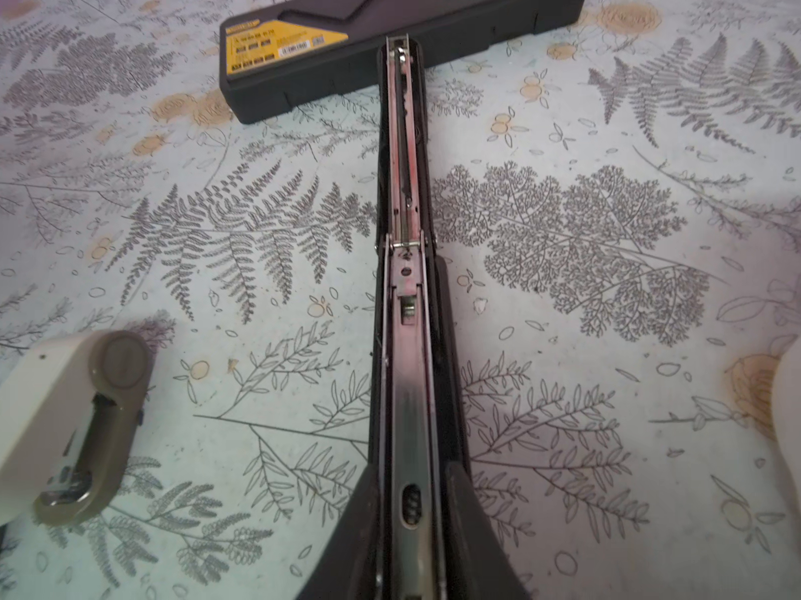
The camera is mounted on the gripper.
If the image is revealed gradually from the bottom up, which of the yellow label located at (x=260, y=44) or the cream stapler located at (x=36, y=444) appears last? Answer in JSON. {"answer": "the yellow label"}
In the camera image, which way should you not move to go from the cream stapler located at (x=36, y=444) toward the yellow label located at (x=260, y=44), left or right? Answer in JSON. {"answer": "left"}
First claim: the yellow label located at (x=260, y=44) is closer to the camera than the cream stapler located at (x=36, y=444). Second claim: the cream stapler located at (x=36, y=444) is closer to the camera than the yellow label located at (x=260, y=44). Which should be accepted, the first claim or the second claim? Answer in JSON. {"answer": "the second claim"}
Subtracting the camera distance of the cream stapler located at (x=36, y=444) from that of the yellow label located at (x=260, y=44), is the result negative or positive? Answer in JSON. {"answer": "positive"}
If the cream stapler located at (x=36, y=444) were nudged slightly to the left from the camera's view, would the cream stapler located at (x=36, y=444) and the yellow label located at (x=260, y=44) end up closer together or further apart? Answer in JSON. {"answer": "further apart"}
